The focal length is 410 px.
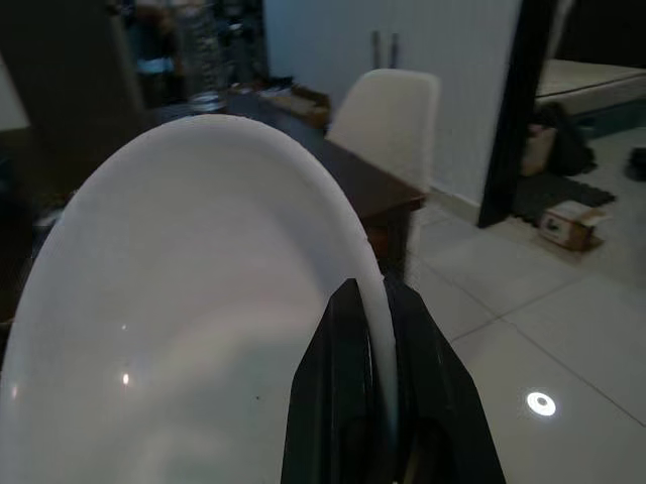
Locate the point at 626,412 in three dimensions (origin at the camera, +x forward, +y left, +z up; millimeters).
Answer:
(929, -687, -400)

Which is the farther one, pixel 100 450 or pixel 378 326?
pixel 100 450

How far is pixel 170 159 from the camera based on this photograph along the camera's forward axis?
0.438 ft

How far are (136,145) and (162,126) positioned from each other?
11 millimetres

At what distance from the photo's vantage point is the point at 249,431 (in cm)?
12.6

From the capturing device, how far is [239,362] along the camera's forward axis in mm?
135

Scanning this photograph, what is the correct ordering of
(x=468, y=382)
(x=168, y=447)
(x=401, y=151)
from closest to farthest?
1. (x=468, y=382)
2. (x=168, y=447)
3. (x=401, y=151)

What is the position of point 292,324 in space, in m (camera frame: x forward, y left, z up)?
(0.127, 0.010, -0.027)

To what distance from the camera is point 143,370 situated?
0.15 meters

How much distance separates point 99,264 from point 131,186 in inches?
1.34

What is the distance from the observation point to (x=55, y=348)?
148mm

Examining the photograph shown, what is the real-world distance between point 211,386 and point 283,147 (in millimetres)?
84

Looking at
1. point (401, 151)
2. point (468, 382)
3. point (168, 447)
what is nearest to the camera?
point (468, 382)

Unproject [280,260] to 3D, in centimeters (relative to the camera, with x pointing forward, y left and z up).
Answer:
(13.1, 1.4, -0.8)

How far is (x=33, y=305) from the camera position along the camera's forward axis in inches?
5.78

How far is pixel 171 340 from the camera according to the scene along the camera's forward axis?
14.8 cm

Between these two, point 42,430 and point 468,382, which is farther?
point 42,430

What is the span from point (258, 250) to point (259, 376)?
40 mm

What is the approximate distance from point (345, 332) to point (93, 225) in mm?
114

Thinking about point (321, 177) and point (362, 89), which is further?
point (362, 89)

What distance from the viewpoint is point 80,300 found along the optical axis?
15.2cm

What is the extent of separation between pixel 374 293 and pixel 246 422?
0.234 feet

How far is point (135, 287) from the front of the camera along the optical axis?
0.500 feet
